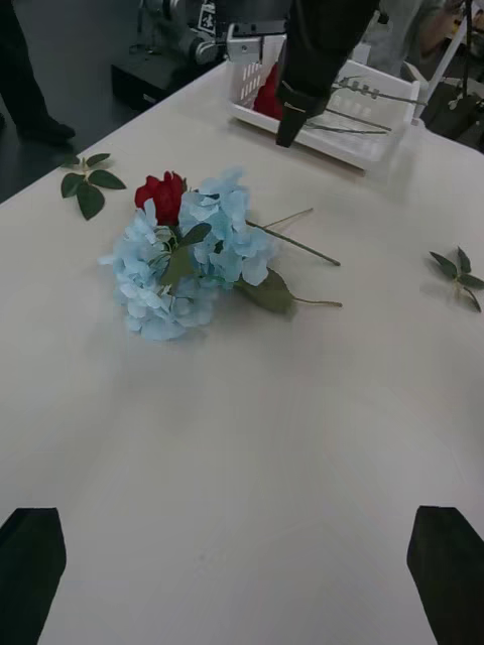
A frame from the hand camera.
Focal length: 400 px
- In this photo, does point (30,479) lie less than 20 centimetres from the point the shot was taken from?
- No.
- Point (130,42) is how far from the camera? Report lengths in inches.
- About 112.4 inches.
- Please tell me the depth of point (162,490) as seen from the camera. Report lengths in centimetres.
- About 36.4 centimetres.
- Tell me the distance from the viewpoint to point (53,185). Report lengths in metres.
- About 0.591 metres.
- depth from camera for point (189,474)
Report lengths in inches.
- About 14.9 inches.
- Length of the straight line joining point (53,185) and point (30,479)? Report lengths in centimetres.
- About 43.3 centimetres.
